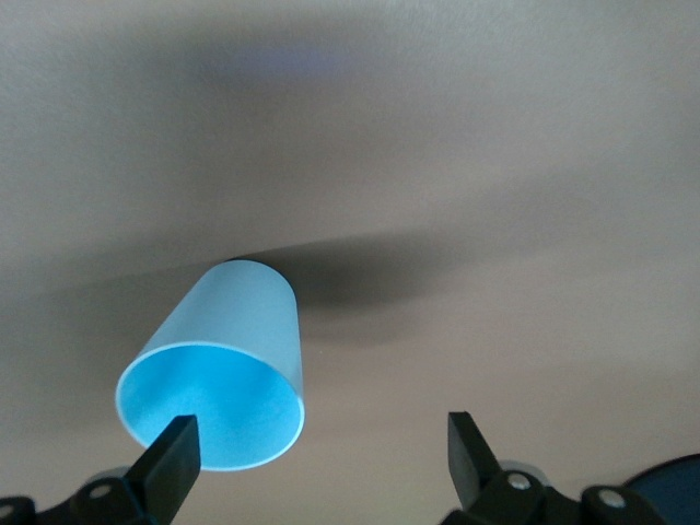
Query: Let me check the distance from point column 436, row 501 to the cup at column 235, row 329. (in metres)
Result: ~0.275 m
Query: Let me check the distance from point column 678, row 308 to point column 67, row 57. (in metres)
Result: ~0.352 m
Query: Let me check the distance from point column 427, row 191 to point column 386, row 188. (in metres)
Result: ~0.021 m
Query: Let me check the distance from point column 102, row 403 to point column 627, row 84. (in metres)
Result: ~0.355 m
